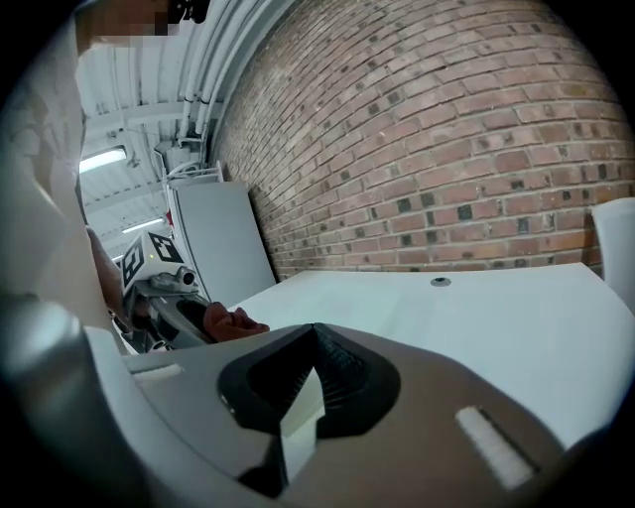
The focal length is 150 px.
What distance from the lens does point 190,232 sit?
77.0 centimetres

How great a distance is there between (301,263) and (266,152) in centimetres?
77.2

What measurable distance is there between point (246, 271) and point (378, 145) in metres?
1.052

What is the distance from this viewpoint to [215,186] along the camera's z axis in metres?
0.895

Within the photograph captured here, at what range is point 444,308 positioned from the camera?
25.8 centimetres

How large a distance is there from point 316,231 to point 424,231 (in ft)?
1.628

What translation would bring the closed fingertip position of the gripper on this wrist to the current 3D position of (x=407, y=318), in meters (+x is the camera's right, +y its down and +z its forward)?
(0.208, 0.095, 0.176)

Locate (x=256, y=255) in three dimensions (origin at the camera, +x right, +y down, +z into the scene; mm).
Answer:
(-447, 28, 1077)

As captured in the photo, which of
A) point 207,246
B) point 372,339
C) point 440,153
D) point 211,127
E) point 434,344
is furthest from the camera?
point 211,127

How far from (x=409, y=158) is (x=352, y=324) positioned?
20.19 inches

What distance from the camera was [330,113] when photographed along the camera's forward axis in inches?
19.06

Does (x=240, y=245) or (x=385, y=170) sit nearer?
(x=385, y=170)

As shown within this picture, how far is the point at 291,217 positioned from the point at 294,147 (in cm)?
39.5

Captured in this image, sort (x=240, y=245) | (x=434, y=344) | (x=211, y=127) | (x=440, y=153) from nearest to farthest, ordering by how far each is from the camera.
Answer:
(x=434, y=344), (x=440, y=153), (x=240, y=245), (x=211, y=127)

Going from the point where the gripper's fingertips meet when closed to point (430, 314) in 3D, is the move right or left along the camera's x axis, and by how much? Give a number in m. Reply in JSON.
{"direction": "right", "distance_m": 0.256}

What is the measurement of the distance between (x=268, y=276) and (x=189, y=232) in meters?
0.637

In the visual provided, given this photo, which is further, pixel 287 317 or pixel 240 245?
pixel 240 245

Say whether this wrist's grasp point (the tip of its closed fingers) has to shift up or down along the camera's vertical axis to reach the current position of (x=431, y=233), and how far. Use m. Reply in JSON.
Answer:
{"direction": "up", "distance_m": 0.111}

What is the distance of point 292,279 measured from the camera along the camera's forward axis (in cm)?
83.5

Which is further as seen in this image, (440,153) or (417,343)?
(440,153)

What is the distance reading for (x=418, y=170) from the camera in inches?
14.65

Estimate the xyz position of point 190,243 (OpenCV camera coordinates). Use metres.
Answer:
(-0.774, -0.051, 0.767)

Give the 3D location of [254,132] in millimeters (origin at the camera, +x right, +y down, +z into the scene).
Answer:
(-449, -875, 874)

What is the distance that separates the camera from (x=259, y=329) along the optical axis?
0.454ft

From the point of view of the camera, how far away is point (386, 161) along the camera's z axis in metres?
0.429

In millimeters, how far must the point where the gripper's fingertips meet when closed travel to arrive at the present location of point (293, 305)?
449

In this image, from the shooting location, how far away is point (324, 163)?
1.952ft
